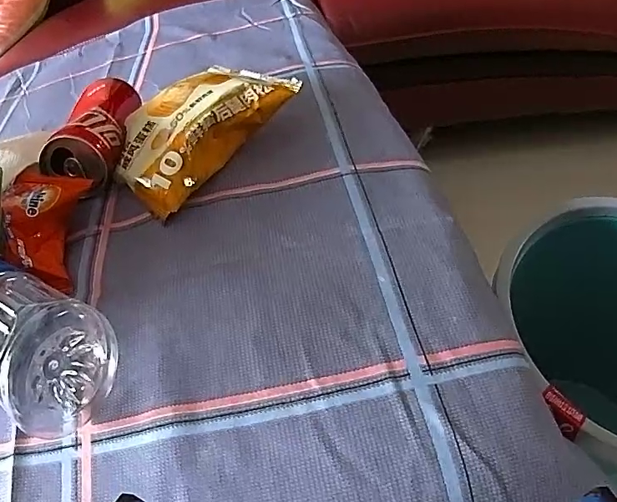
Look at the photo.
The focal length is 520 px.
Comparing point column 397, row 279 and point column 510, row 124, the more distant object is point column 510, row 124.
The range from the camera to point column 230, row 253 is 288 mm.
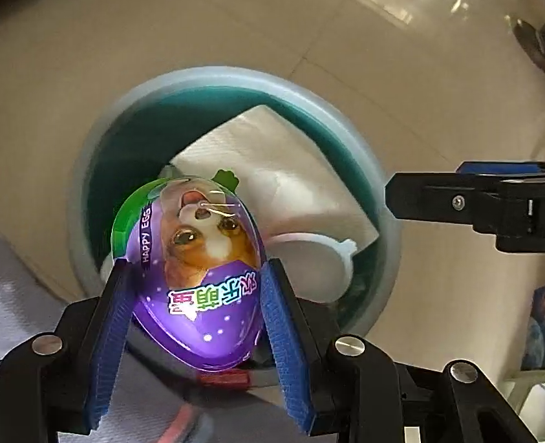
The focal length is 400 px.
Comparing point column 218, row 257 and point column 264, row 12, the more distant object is point column 264, row 12.
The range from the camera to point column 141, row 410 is 139 mm.
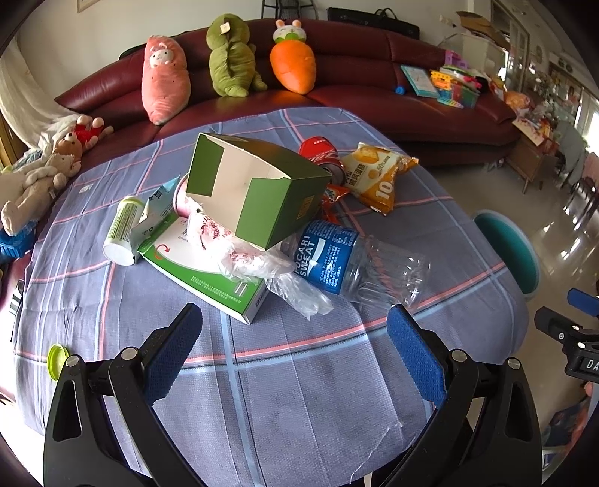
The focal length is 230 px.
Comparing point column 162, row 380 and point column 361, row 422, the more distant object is point column 361, row 422.
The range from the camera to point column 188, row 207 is 243 mm.
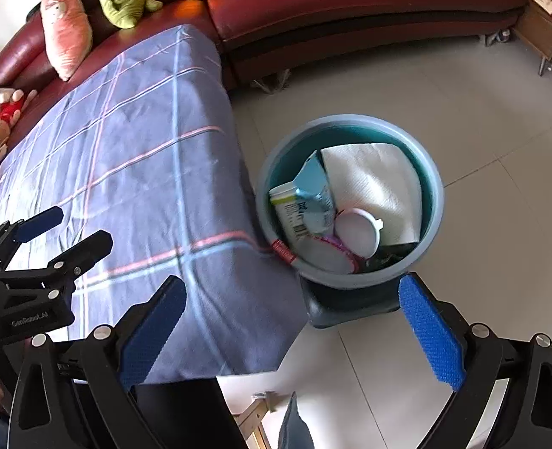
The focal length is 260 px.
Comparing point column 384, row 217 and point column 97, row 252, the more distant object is point column 384, row 217.
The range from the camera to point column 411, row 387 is 528 mm.
